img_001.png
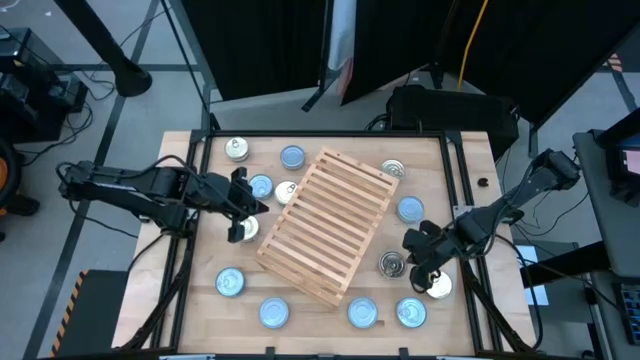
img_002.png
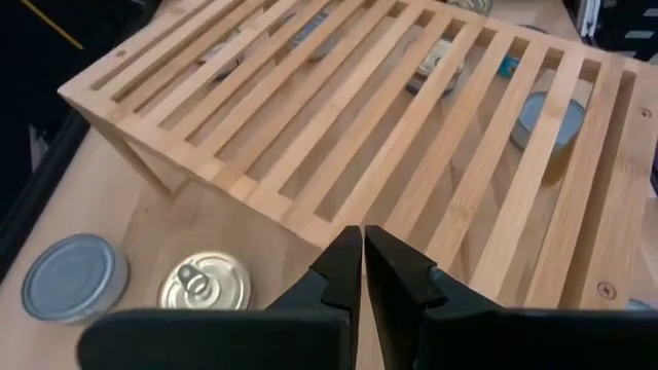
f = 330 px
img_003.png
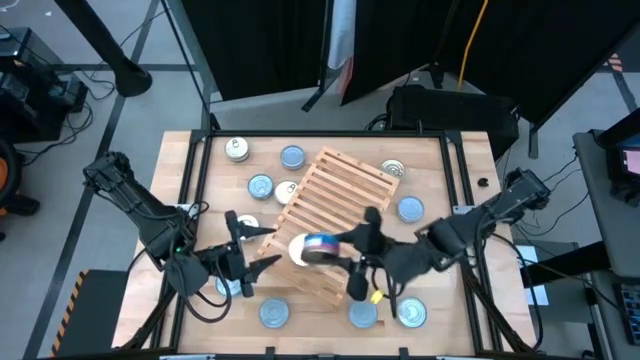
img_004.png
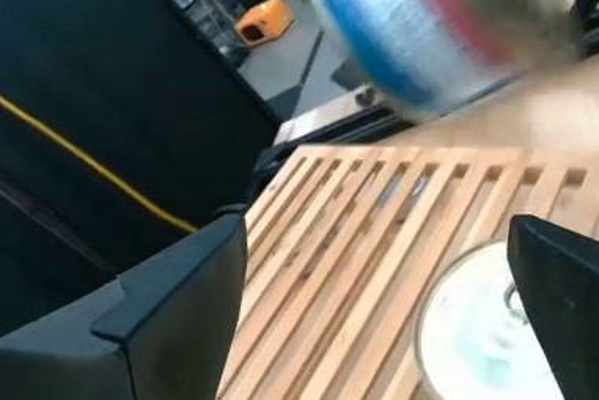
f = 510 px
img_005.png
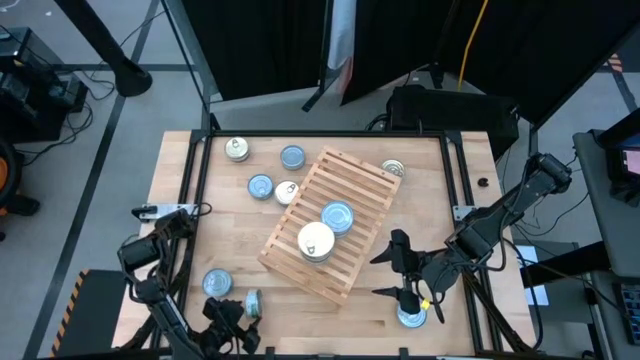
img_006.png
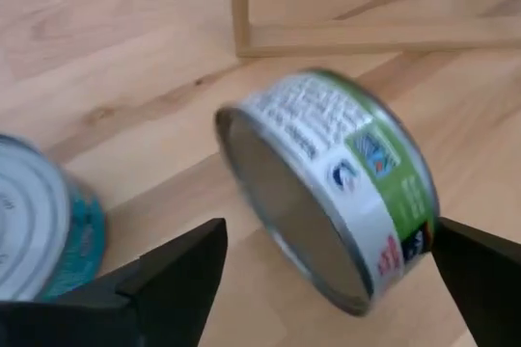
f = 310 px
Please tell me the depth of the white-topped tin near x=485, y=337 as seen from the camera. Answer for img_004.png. 21.0cm.
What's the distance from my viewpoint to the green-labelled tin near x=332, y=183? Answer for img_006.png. 8.1cm.
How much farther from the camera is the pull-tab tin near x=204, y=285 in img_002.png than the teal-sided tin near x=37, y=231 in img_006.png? 19.2cm.
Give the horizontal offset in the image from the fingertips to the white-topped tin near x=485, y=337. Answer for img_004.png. 5.3cm to the right.
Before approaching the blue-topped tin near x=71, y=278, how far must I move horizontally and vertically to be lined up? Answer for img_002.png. 28.4cm to the left, then 15.2cm down.
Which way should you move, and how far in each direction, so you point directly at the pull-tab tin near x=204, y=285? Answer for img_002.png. 12.9cm to the left, then 13.5cm down.
